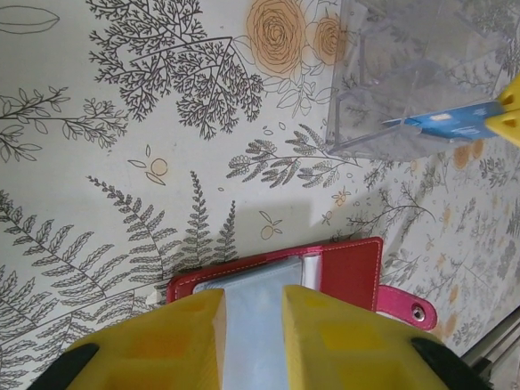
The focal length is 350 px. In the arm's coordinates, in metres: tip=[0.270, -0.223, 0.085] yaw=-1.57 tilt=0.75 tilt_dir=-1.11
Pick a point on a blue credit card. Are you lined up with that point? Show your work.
Blue credit card: at (445, 121)
Where the gripper would land if lowered vertically: (147, 241)
Error right in the image ≈ 0.144 m
Error up in the image ≈ 0.048 m
Image right, in the arm's axes = (cos(yaw), sin(yaw)) = (cos(-1.57), sin(-1.57)) = (0.001, -1.000)
Image up, in the arm's axes = (-sin(yaw), cos(yaw)) = (1.000, 0.001)
Move = error right · image right + error up · image up = 0.144 · (0.001, -1.000) + 0.048 · (1.000, 0.001) = (0.048, -0.144) m
New position = tip + move = (0.270, -0.223) + (0.048, -0.144) = (0.318, -0.367) m
Length of the move = √(0.048² + (-0.144)²) = 0.152 m
Lined up (within 0.02 m)? 0.152 ≥ 0.02, so no
